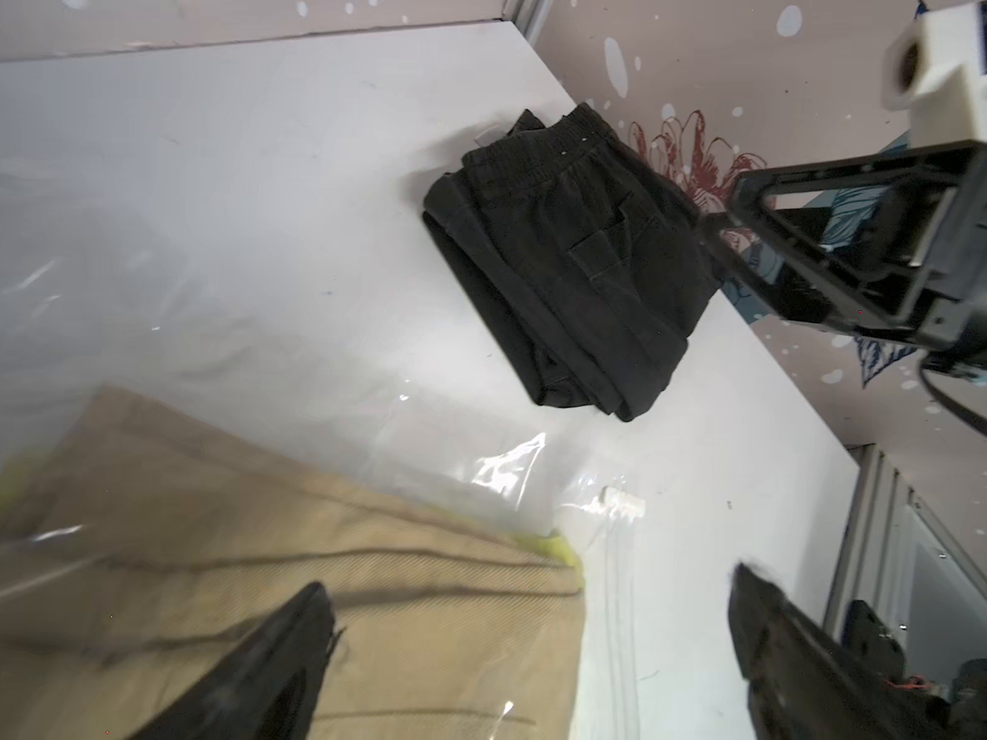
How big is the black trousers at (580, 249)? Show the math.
Real size ~ 23.9 cm
Opposite edges: (509, 134), (665, 386)
Size in the image = sqrt((665 - 509)**2 + (386 - 134)**2) = 296 px
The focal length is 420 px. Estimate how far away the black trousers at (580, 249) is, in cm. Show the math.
Depth = focal length * real size / size in the image = 420 * 23.9 / 296 = 33.9 cm
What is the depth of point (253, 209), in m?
0.297
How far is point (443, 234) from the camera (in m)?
0.355
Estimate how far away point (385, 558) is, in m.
0.193
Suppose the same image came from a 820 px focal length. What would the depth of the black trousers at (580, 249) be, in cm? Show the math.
Depth = focal length * real size / size in the image = 820 * 23.9 / 296 = 66.2 cm
